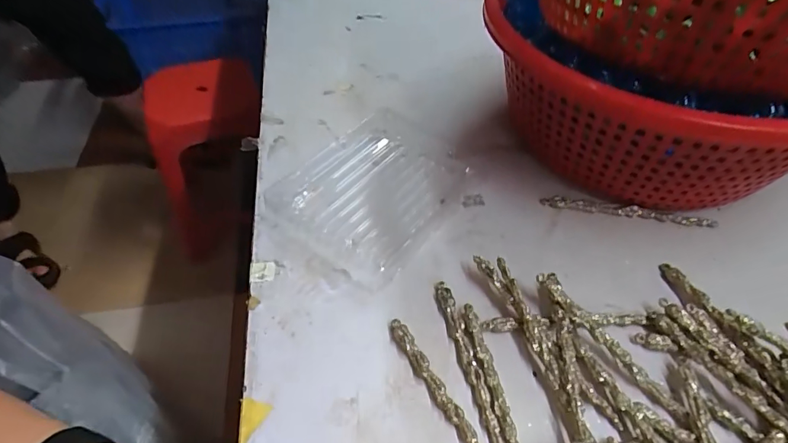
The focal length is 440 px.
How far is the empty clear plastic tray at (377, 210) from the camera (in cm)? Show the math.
Endpoints: (423, 133), (313, 252)
Actual span ≈ 16.3 cm
Span in the image = √((423 - 313)² + (252 - 133)²) = 162 px
Depth = focal length · actual span / span in the image = 440 · 16.3 / 162 = 44.3 cm
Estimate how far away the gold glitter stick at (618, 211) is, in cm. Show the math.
Endpoints: (540, 198), (718, 222)
Actual span ≈ 17.2 cm
Span in the image = √((718 - 540)² + (222 - 198)²) = 180 px
Depth = focal length · actual span / span in the image = 440 · 17.2 / 180 = 42.0 cm
